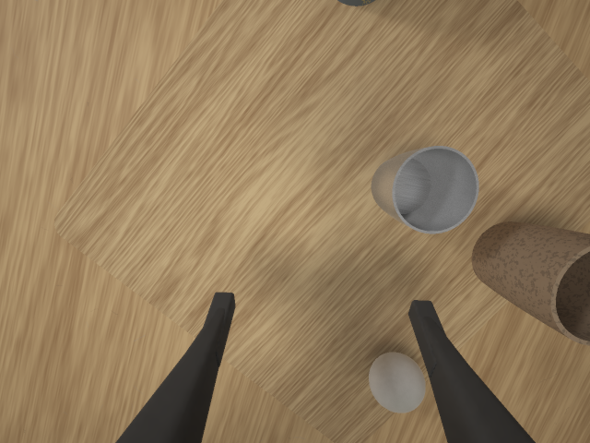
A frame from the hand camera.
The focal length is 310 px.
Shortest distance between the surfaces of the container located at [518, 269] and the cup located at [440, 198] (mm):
47
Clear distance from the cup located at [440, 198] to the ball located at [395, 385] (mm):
99
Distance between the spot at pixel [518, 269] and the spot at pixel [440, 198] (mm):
61
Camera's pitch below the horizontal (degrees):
80
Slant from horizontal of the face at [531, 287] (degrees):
89
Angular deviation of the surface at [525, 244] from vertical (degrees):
1
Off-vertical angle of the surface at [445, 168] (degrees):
3
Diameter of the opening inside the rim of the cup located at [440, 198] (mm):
45
